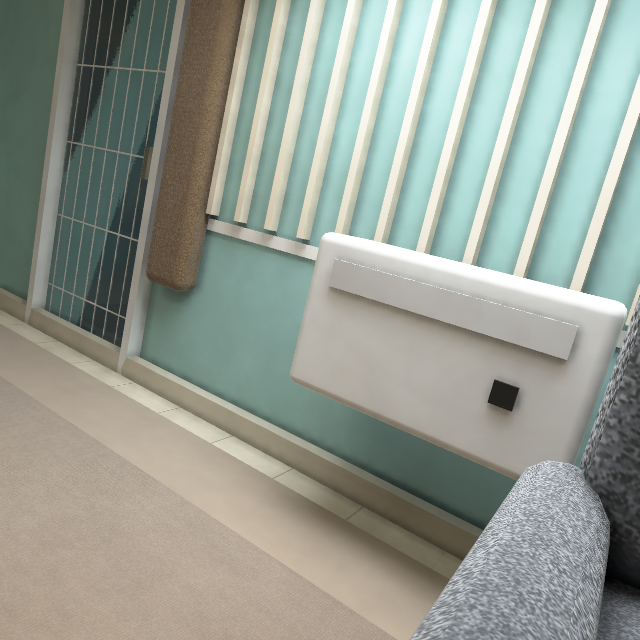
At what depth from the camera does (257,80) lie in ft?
7.071

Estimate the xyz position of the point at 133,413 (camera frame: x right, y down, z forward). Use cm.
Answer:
(-77.4, 38.8, 216.6)

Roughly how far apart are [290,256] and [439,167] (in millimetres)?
688

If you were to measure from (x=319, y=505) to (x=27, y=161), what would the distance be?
8.681 ft

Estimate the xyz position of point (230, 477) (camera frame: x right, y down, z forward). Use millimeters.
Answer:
(-317, 558, 1849)

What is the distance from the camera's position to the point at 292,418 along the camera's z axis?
2134 mm

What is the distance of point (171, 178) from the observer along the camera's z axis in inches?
89.52

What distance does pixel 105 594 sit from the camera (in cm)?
121.1

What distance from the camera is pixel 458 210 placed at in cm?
173.9

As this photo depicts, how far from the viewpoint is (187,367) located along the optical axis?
2.440m

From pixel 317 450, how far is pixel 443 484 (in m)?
0.490

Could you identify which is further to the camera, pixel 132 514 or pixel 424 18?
pixel 424 18

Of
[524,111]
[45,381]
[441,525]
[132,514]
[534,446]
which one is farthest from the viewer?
[45,381]

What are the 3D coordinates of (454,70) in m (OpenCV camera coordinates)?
(0.445, -0.825, 1.727)

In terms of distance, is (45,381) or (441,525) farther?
(45,381)

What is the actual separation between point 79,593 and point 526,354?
1179mm

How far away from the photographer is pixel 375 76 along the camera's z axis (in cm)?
182.2

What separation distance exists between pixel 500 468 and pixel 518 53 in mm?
1250

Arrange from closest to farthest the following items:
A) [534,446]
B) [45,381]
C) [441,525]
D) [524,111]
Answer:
[534,446] < [524,111] < [441,525] < [45,381]

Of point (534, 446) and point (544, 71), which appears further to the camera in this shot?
point (544, 71)

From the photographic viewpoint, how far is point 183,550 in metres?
1.418

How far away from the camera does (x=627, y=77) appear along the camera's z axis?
1472 mm

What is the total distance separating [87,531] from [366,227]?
131.5 cm
